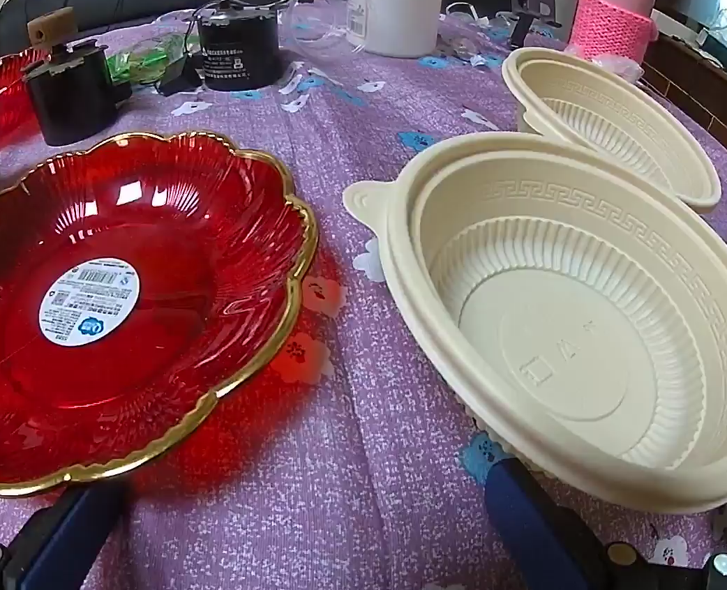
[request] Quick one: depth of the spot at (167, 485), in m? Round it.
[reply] 0.10 metres
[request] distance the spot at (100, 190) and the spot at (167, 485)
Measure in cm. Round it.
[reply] 13 centimetres
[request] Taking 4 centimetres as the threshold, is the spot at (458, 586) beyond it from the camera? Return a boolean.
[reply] true
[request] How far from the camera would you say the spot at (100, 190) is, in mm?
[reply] 162 millimetres
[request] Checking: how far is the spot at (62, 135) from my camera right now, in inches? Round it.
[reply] 8 inches
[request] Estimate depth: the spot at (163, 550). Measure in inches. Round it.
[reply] 3 inches
